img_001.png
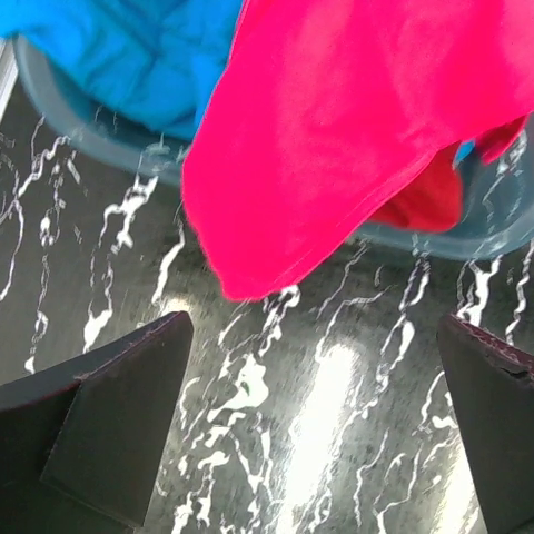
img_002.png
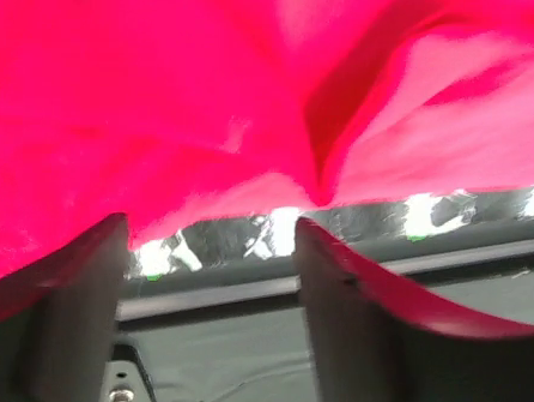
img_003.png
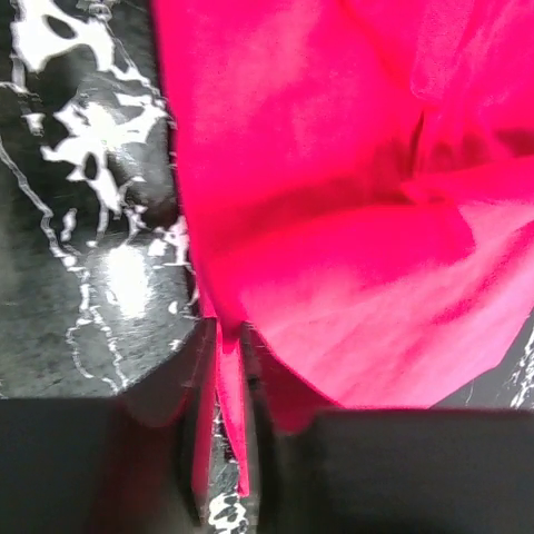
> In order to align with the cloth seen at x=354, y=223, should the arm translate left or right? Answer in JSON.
{"answer": "right"}
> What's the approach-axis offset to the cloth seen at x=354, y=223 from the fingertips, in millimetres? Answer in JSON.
{"answer_mm": 61}
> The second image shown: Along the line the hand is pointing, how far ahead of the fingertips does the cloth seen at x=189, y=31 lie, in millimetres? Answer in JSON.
{"answer_mm": 46}
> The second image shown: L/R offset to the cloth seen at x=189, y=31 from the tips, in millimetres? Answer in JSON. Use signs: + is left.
{"left_mm": 7}
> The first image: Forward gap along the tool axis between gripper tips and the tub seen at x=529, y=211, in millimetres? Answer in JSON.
{"answer_mm": 139}
